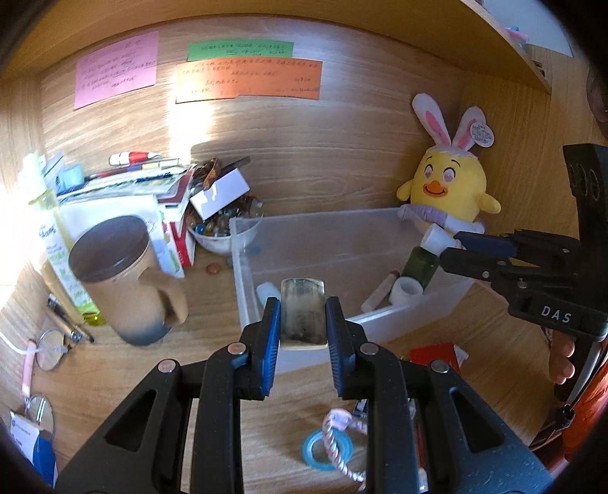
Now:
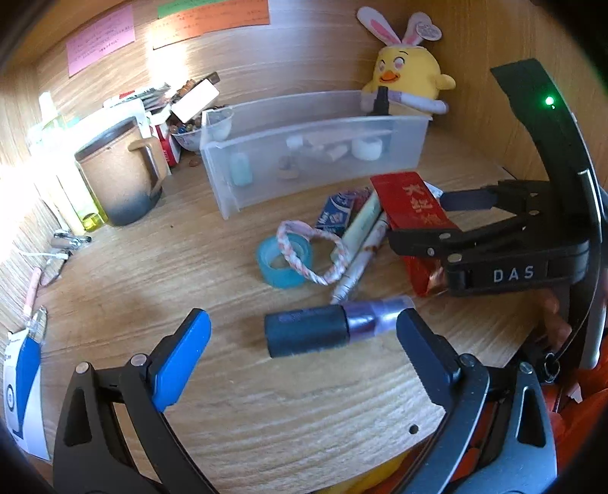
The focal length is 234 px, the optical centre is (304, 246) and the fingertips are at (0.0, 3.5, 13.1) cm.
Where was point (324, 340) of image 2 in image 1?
out of view
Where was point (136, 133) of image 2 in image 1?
[149, 252]
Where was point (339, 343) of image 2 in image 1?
out of view
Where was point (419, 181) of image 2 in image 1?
[452, 354]
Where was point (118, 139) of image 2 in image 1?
[130, 267]
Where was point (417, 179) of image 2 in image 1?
[451, 352]
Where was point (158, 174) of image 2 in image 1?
[175, 310]
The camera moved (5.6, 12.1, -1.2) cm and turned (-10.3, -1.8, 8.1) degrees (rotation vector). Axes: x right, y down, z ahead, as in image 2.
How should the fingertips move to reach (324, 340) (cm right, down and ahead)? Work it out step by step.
In image 1: out of view, so can't triangulate
Estimated depth ≈ 11.6 cm
Right of the camera ≈ 1.1 cm
Down from the camera ≈ 4.9 cm
From the fingertips = (right, down, depth) - fingertips = (1.1, 4.9, 11.6) - (0.0, 3.5, 13.1) = (1.1, 1.4, -1.5) cm
Is that point where the fingertips would close? maybe
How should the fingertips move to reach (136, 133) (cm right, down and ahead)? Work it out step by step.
In image 1: (149, 252)
Lens distortion: too large to triangulate
Estimated depth ≈ 18.8 cm
Right of the camera ≈ -18.6 cm
Down from the camera ≈ -12.6 cm
From the fingertips = (right, down, depth) - fingertips = (-18.6, -12.6, 18.8) - (0.0, 3.5, 13.1) = (-18.6, -16.1, 5.7) cm
Is that point where the fingertips would close? no
